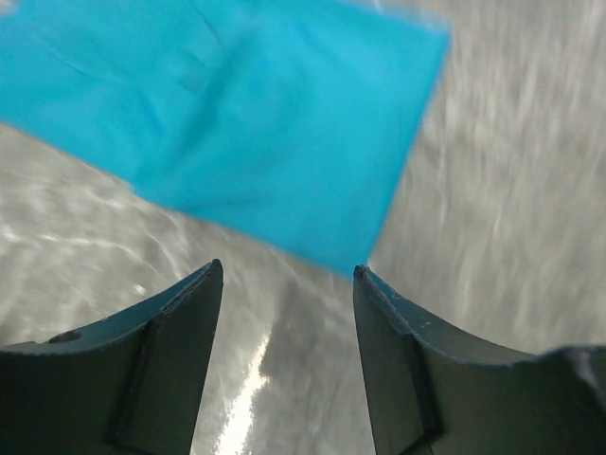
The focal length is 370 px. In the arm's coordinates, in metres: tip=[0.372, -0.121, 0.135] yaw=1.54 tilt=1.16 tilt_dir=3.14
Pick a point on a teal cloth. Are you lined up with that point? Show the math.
Teal cloth: at (261, 118)
Spot straight below the gripper: (306, 301)
Offset right in the image ≈ -0.036 m
Offset up in the image ≈ 0.143 m
Image right, in the arm's axes = (cos(yaw), sin(yaw)) = (cos(1.54), sin(1.54)) = (0.031, 1.000)
Image up, in the arm's axes = (-sin(yaw), cos(yaw)) = (-1.000, 0.031)
Move = offset right * image right + offset up * image up = -0.036 * (0.031, 1.000) + 0.143 * (-1.000, 0.031) = (-0.144, -0.032) m
Goal = tip + move = (0.372, -0.121) + (-0.144, -0.032) = (0.228, -0.153) m
Length of the move = sqrt((-0.144)^2 + (-0.032)^2) = 0.148 m
Lined up (within 0.02 m)? 0.148 >= 0.02, so no
